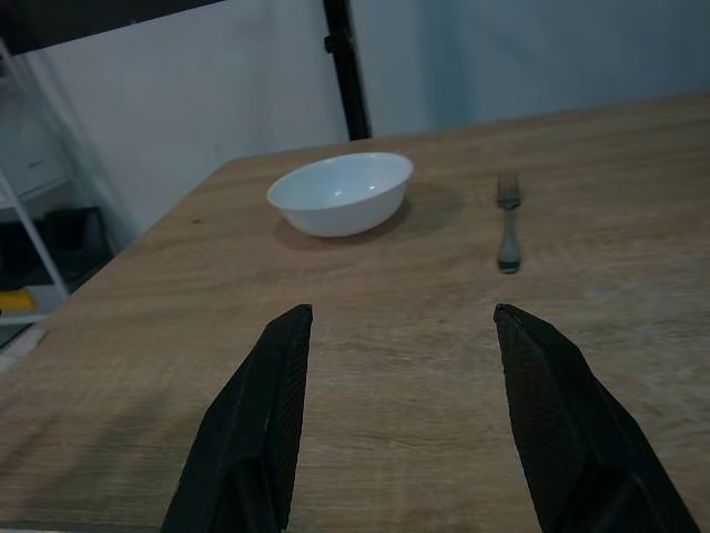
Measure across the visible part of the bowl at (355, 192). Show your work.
Real size ≈ 12.3 cm
Endpoints: (281, 212), (409, 178)
Apparent size = √((409 − 281)² + (212 − 178)²) = 132 px
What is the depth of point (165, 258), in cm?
47.5
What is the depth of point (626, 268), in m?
0.303
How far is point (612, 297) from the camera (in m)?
0.279
